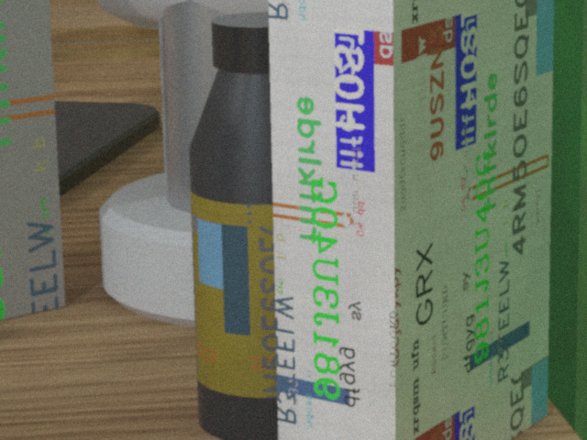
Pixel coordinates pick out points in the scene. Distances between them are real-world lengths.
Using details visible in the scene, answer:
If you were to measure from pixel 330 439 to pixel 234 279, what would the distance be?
63 millimetres

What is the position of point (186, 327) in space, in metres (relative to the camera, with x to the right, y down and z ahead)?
(-0.038, 0.038, 0.665)

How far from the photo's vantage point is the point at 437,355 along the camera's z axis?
1.663 ft

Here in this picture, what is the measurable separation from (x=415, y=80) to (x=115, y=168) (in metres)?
0.450

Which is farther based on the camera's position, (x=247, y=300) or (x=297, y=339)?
(x=247, y=300)

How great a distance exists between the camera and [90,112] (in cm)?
99.8

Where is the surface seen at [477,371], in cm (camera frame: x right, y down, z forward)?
(5.2, 4.3, 52.8)

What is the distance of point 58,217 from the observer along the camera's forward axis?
2.237 ft

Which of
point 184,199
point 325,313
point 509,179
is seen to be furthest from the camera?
point 184,199

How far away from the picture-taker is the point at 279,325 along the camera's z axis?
0.507m

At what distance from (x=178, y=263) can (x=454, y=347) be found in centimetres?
16.7

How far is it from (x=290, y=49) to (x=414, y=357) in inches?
3.47

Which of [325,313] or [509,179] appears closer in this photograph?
[325,313]

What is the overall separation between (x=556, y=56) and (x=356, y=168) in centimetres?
146.4

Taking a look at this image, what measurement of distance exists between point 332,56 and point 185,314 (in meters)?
0.205

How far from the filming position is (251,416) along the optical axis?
552 mm

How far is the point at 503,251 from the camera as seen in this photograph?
0.532 meters

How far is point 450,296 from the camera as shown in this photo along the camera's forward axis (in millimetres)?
509

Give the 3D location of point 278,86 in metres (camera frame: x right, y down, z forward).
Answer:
(-0.004, -0.035, 0.489)

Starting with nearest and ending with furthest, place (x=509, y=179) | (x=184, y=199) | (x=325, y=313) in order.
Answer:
(x=325, y=313), (x=509, y=179), (x=184, y=199)

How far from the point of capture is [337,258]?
1.611 ft

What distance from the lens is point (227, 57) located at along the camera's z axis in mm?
536
